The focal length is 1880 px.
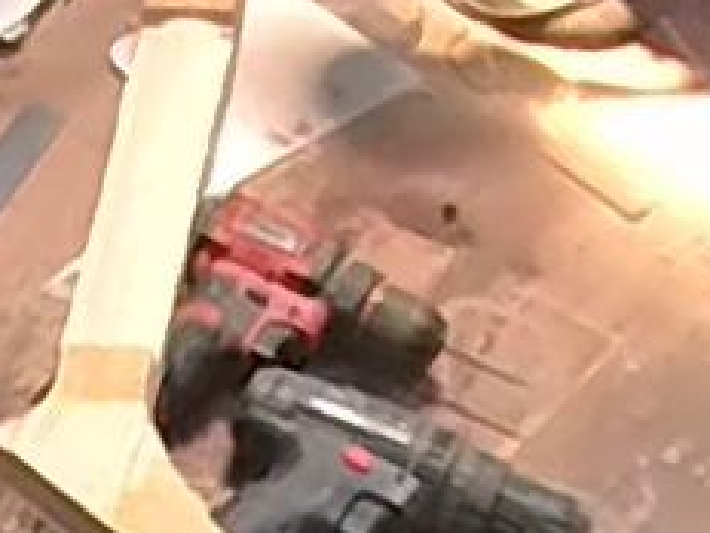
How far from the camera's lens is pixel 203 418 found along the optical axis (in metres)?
0.961

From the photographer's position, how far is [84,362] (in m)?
0.875

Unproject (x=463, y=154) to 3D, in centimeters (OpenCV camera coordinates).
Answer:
(6.6, -6.9, 117.9)

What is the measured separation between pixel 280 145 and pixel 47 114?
142 millimetres

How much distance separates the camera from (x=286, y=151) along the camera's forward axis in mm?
1146

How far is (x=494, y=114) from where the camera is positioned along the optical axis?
121.1 centimetres

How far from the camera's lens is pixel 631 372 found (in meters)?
1.054

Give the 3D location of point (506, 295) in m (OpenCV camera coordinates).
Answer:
(0.085, 0.016, 1.086)

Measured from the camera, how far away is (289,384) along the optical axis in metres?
0.937

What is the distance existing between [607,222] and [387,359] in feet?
0.694

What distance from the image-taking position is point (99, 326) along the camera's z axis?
0.914 meters

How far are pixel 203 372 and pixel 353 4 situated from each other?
403mm

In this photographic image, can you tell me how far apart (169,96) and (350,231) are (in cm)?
13.3

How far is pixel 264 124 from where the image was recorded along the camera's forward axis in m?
1.152

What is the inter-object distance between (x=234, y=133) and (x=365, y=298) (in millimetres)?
183

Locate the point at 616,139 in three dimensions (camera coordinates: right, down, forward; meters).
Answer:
(0.164, -0.080, 1.215)

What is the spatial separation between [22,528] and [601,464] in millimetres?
305

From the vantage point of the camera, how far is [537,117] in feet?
3.989
